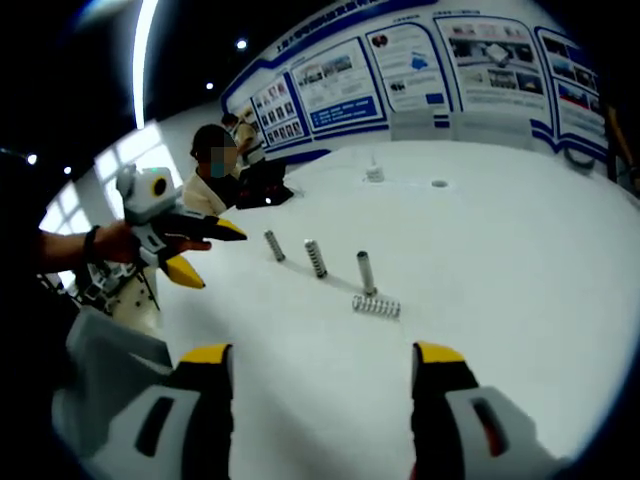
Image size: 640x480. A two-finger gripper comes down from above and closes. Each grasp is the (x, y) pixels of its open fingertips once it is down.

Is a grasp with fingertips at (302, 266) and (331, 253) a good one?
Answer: Yes

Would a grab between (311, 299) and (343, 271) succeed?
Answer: No

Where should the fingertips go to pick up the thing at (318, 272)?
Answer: [[305, 264], [328, 255]]

